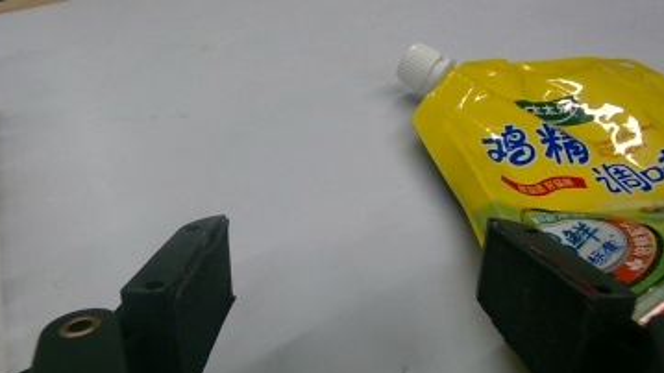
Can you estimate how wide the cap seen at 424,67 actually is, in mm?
Looks like 20 millimeters.

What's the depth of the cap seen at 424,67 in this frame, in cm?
Looks like 18.6 centimeters.

